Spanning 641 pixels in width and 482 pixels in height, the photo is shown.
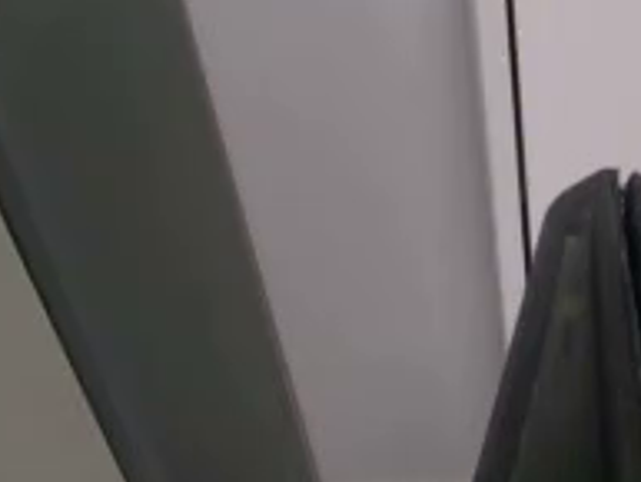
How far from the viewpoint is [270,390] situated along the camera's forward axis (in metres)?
0.68

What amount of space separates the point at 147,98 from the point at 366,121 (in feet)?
0.48

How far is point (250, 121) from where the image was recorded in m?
0.61

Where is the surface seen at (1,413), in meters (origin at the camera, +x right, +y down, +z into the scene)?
(-0.113, 0.063, 0.425)

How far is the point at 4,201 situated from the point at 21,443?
4.37 inches

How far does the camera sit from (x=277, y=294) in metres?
0.69

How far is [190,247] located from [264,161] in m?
0.10

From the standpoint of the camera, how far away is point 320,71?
59.3 cm

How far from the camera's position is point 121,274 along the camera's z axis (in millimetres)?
451

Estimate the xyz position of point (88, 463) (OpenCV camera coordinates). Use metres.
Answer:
(-0.086, 0.086, 0.441)

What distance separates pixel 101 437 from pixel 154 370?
0.173 ft

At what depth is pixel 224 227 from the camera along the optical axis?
612 millimetres

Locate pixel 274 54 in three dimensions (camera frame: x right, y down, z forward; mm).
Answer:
(-21, -99, 590)

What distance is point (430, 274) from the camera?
0.67 meters

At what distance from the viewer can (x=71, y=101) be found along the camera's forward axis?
414 mm

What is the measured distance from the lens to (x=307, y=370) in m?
0.73
